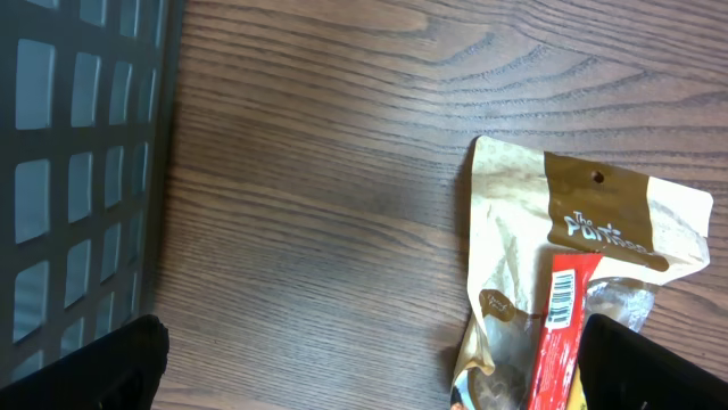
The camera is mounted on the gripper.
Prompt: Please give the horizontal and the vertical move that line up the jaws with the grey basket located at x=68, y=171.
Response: 4.2 inches to the left and 1.0 inches up

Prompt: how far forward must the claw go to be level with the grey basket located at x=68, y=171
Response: 2.2 inches

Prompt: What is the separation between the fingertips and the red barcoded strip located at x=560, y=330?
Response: 2.0 inches

